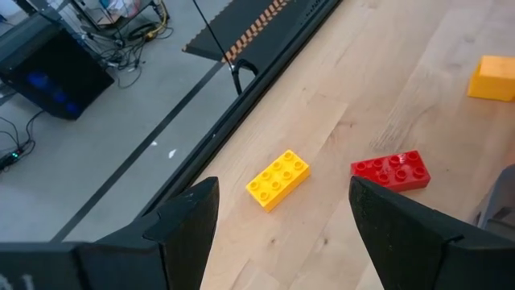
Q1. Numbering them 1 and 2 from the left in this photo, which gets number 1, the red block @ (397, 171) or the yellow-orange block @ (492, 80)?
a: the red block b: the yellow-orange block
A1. a

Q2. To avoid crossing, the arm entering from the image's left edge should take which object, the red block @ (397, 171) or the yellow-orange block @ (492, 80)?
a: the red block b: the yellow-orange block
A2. a

